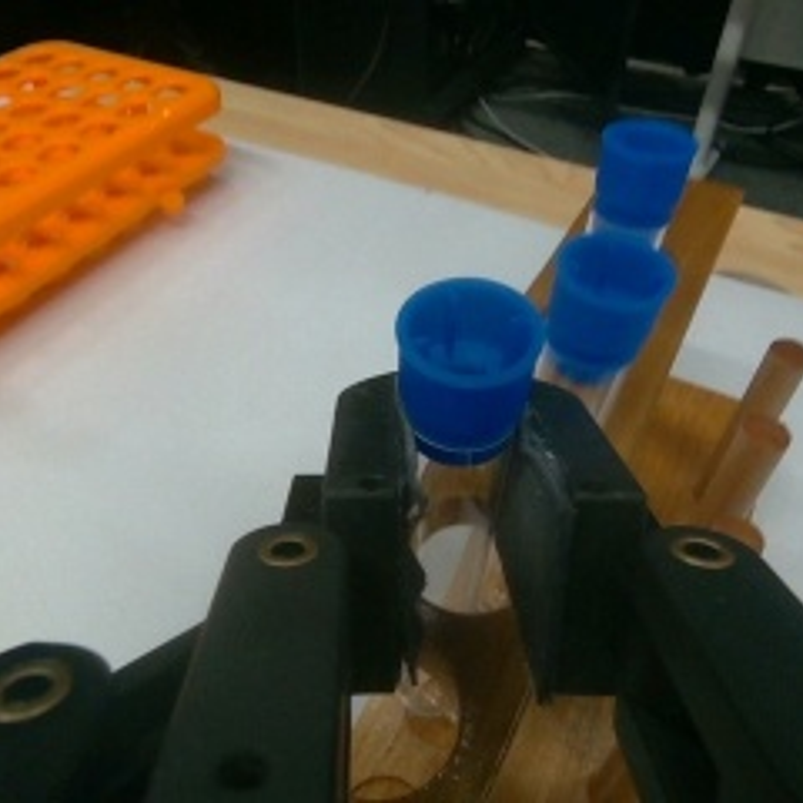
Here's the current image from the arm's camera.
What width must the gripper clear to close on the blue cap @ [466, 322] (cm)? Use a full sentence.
The blue cap @ [466, 322] is roughly 1.3 cm across.

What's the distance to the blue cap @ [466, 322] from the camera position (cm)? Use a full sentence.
Looking through the camera, the blue cap @ [466, 322] is about 7.3 cm away.

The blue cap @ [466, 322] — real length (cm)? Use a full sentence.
Taking its longest dimension, the blue cap @ [466, 322] measures about 1.9 cm.

